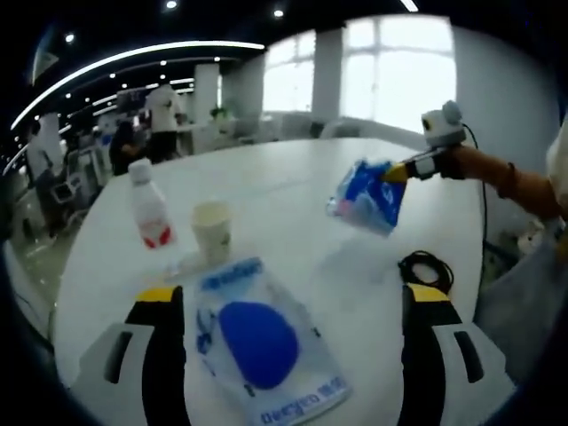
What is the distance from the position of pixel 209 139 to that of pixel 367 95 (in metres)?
2.462

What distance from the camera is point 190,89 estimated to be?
4.052m

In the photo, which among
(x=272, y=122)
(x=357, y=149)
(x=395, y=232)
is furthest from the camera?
(x=272, y=122)

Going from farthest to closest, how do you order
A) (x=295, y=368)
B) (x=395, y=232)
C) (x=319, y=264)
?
(x=395, y=232)
(x=319, y=264)
(x=295, y=368)

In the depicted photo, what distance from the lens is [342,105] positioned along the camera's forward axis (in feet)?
8.201

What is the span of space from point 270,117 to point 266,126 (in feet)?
1.162

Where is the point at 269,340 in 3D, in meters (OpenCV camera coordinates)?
(-0.024, 0.140, 0.163)

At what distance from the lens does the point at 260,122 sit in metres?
2.743

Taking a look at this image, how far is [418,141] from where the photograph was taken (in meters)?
1.791

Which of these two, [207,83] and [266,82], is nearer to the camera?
[266,82]

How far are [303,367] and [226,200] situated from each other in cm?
40.4

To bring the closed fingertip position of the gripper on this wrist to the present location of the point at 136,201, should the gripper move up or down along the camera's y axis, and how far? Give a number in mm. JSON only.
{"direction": "up", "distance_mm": 59}

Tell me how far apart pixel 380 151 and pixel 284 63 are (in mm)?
3323

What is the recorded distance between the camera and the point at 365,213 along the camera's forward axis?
0.227m

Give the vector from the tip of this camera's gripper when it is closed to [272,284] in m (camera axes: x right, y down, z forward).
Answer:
(-0.024, 0.051, 0.112)

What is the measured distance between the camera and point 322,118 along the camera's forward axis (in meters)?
2.865

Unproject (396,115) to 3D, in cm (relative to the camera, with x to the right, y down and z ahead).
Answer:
(133.6, -117.9, 193.0)

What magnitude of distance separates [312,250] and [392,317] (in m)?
0.171

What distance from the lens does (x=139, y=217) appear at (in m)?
0.176

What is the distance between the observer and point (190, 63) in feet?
11.208

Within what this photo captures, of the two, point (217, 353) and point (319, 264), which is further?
point (319, 264)

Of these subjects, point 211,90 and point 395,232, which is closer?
point 395,232

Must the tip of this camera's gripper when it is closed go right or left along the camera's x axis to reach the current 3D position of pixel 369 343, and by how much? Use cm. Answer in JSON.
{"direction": "right", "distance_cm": 9.4}

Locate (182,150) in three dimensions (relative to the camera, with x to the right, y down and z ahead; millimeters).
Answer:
(-1695, -896, 2479)

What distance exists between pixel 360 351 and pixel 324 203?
34.9cm

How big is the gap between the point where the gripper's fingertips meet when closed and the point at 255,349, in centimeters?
10.5

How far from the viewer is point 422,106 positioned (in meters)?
1.591
